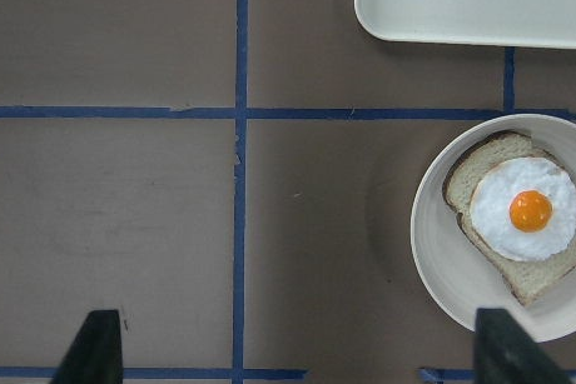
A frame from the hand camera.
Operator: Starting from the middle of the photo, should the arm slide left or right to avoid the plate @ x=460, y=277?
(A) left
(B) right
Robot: (A)
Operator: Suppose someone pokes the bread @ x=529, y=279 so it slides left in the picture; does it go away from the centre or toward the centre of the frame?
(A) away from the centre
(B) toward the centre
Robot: (B)
